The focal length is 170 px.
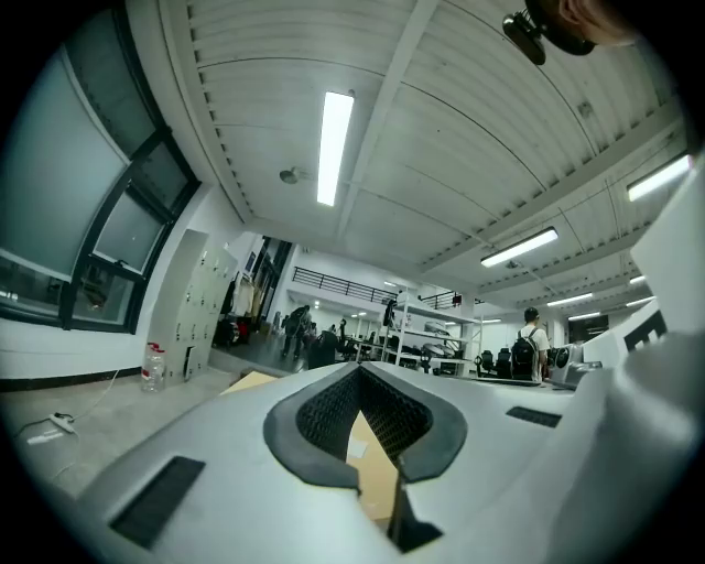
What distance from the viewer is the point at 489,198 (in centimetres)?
146.9

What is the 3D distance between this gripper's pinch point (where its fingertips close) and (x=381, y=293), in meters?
5.186

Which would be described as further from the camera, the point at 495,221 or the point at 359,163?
the point at 495,221

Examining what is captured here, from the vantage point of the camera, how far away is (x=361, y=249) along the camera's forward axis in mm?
3164

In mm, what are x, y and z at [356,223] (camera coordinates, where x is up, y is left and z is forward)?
(923, -17, 2543)

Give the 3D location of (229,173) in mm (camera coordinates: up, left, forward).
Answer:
(1522, 1768, 1765)

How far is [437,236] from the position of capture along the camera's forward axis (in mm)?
2376

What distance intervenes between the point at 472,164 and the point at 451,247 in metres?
1.543

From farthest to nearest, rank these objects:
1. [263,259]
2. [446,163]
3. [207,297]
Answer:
[263,259], [207,297], [446,163]

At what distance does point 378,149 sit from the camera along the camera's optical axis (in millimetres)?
1337

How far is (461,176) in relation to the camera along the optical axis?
1.366 metres

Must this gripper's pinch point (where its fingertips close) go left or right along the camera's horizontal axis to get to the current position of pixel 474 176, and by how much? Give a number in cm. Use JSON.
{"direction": "right", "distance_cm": 119.9}

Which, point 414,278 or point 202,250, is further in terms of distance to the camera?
point 414,278

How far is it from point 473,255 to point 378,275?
2.937 meters

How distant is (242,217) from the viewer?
258.2cm

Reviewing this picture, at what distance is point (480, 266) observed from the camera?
9.173ft

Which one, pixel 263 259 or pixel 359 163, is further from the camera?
pixel 263 259

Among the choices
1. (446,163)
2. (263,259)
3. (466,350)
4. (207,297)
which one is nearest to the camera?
(446,163)

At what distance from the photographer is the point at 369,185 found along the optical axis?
5.898 feet

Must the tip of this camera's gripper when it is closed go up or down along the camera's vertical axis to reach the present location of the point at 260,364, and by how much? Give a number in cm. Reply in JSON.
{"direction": "down", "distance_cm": 136.6}

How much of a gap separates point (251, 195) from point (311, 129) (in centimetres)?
164.2

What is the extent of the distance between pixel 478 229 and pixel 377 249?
1.802m

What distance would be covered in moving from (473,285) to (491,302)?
0.934 meters

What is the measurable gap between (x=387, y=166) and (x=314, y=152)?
2.563ft

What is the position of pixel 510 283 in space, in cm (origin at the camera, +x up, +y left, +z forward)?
(-5.2, -343.7, 289.2)

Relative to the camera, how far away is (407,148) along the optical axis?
49.59 inches

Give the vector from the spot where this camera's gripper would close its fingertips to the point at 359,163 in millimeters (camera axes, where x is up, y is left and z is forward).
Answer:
(1157, -33, 1256)
